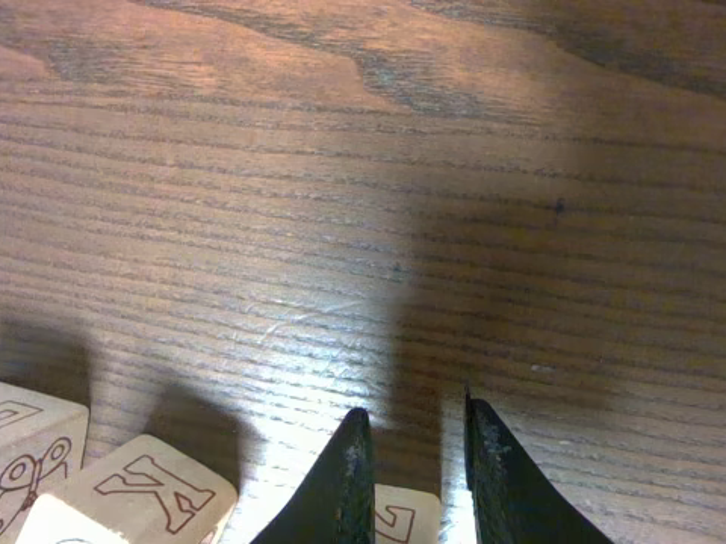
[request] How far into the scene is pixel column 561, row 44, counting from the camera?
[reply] Maybe 10.1 cm.
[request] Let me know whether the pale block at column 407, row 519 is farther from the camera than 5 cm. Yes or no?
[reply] Yes
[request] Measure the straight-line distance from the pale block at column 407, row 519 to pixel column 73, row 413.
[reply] Around 8.6 cm, point to point.
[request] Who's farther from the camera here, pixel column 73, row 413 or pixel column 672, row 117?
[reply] Farther: pixel column 73, row 413
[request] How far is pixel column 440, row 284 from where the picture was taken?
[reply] 10.9 cm from the camera.
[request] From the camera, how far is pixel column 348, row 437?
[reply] Roughly 8.0 cm from the viewpoint.
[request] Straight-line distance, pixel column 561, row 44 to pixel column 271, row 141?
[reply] My estimate is 6.8 cm.
